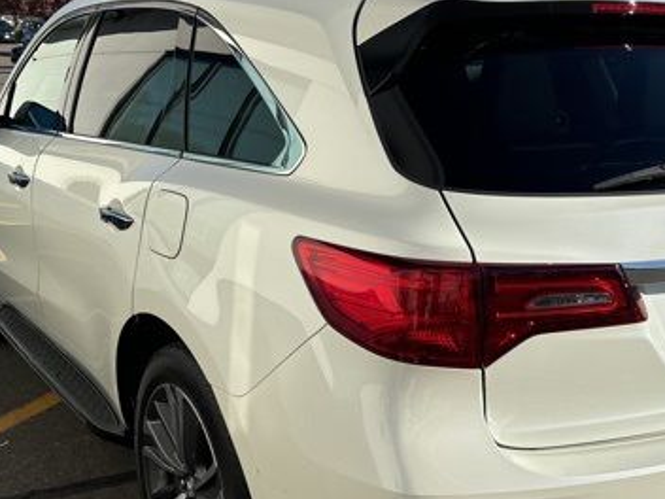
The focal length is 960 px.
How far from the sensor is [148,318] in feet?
9.40

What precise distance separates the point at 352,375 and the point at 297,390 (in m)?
0.17

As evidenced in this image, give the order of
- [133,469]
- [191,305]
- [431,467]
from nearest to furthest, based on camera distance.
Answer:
[431,467] → [191,305] → [133,469]

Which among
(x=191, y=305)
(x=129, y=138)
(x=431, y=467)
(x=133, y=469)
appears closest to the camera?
(x=431, y=467)

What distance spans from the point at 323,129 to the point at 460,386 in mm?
727

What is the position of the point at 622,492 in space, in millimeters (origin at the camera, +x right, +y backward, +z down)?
(626, -2004, 524)

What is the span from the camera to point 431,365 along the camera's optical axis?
1.95 m

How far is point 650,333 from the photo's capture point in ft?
6.72

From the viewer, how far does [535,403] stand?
1987 millimetres

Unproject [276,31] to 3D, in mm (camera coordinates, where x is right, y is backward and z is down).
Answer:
(-145, -2582, -577)

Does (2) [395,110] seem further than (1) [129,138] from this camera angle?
No

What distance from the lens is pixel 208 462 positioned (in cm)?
265

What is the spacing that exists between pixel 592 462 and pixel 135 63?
7.17ft

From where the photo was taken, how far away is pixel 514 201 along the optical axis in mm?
2021

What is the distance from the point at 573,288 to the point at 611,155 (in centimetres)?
43

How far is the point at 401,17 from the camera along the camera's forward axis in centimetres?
229

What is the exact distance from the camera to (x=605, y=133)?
2.30m

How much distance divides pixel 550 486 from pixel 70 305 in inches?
83.7

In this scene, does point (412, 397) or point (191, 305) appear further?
point (191, 305)

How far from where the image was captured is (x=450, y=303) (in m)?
1.94

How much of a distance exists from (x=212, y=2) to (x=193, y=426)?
4.13 feet

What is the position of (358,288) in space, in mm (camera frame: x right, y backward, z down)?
(55, -2026, 82)

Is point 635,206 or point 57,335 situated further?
point 57,335
